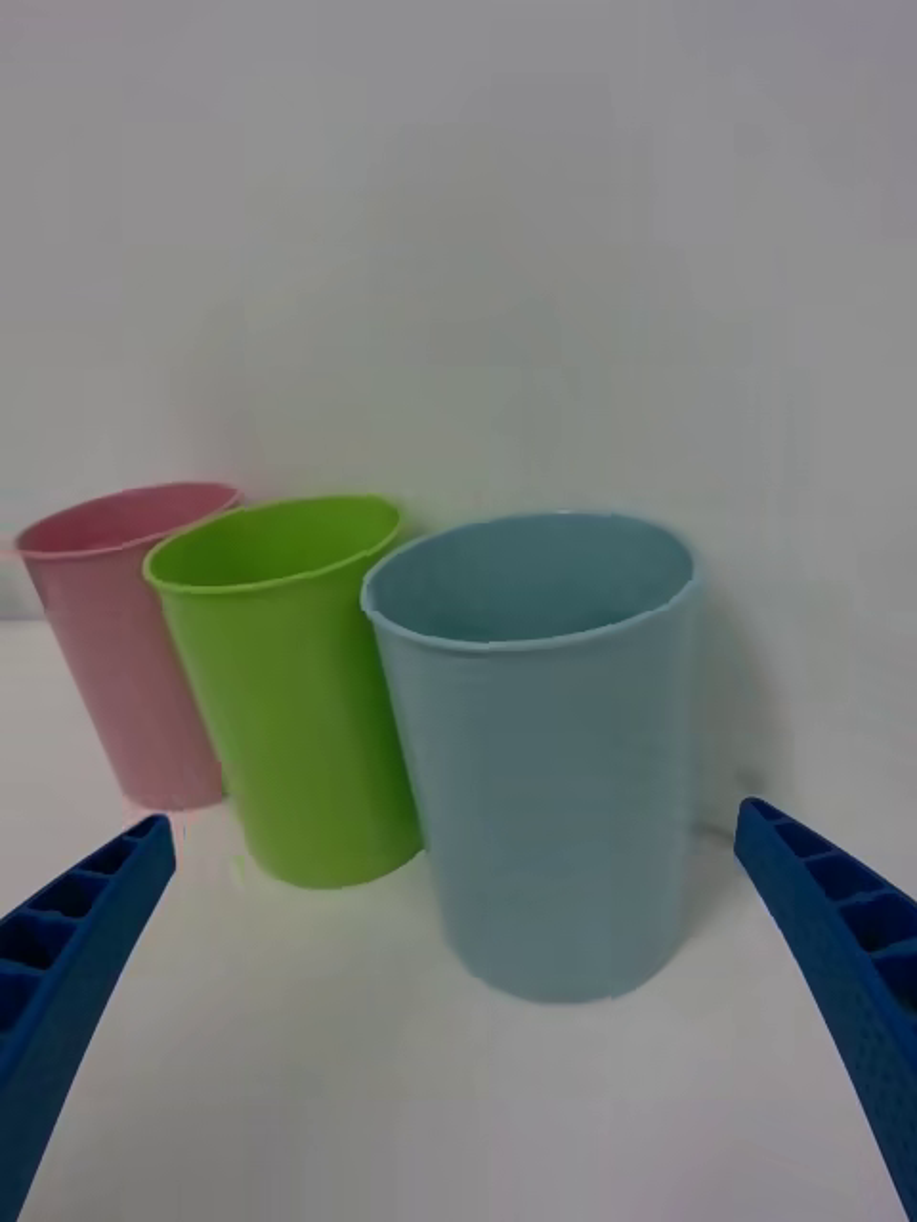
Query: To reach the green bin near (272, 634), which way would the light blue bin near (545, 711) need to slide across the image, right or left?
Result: left
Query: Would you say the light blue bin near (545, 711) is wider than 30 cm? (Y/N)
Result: N
